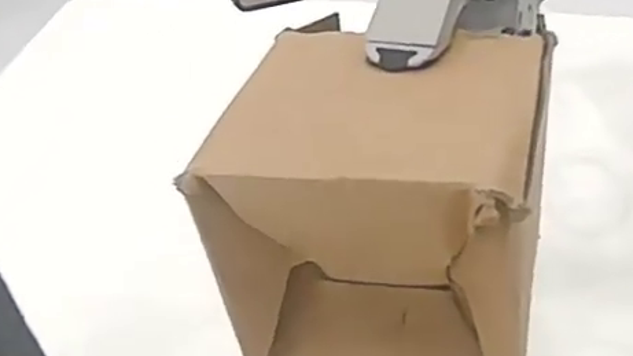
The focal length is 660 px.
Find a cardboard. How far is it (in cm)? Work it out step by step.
Position in the image: (364, 213)
Opposite edges: (190, 209), (537, 234)
Apparent span = sqrt((537 - 190)**2 + (234 - 209)**2) = 348 px
Actual span ~ 7.8 cm
Distance from the camera = focal length * actual span / apparent span = 660 * 7.8 / 348 = 14.8 cm
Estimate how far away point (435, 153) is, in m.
0.147
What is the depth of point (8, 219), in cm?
41.2
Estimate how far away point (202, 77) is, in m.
0.531
